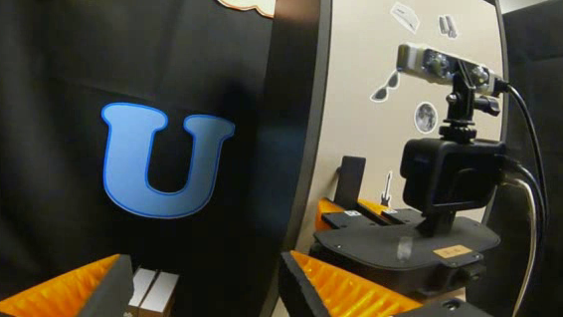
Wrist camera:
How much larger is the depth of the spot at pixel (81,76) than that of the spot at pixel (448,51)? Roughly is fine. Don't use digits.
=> nineteen centimetres
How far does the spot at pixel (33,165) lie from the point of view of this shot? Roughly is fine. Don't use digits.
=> sixty centimetres
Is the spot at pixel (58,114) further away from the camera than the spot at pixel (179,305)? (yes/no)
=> no
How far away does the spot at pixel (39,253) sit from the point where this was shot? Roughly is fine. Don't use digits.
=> sixty-three centimetres
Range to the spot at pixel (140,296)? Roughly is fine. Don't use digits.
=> forty-six centimetres
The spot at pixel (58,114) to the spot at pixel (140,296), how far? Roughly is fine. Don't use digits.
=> fifty-one centimetres
